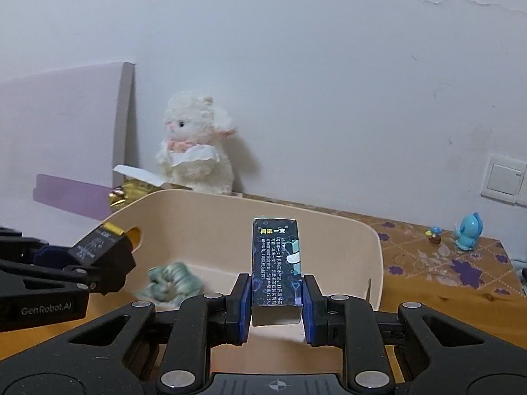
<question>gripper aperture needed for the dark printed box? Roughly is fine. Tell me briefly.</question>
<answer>In reality, the dark printed box is 21mm wide.</answer>
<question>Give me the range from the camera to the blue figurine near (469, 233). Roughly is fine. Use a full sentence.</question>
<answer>In this image, the depth of the blue figurine near (469, 233) is roughly 543mm.</answer>
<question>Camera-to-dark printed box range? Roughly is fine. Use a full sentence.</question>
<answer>Along the camera's viewing axis, the dark printed box is 152mm out.</answer>
